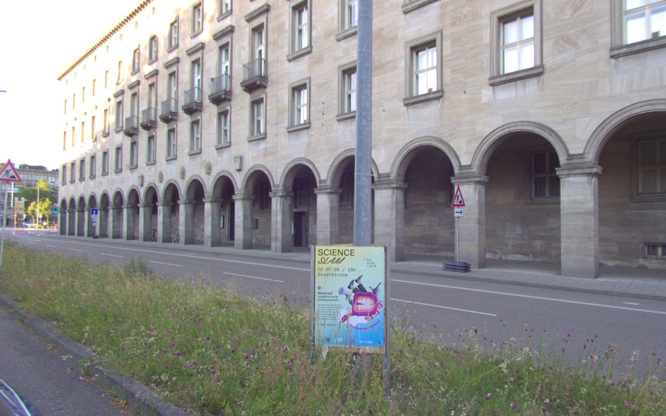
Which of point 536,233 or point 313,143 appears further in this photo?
point 313,143

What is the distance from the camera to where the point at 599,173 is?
12.1 meters

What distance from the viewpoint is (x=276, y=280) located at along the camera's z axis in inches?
462

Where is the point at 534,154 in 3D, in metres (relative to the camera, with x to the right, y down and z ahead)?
(8.44, -2.16, 16.51)

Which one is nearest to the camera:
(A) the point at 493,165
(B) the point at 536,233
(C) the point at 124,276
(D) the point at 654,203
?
(C) the point at 124,276

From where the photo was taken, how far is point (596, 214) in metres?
11.8

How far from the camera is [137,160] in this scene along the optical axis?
35215 mm

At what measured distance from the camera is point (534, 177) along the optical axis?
54.0ft

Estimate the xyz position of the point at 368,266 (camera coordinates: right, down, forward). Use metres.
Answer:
(1.41, 2.27, 15.83)

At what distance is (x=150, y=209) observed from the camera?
114 feet

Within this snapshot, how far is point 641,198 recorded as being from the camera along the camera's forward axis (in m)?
13.8

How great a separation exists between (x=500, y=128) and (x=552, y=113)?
5.45ft

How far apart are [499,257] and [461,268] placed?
4.48 m

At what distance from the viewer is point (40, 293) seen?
251 inches

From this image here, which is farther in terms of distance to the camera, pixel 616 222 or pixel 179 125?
pixel 179 125

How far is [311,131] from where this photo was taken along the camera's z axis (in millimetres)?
20312

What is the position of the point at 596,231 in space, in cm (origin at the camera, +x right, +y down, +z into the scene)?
(795, 70, 1184)

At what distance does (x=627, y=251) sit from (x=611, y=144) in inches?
150

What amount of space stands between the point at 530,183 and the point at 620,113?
5.15 meters

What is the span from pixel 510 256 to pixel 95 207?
43980 millimetres

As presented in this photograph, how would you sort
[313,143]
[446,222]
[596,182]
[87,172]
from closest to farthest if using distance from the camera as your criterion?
[596,182] → [446,222] → [313,143] → [87,172]

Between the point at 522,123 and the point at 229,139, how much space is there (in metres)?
17.8
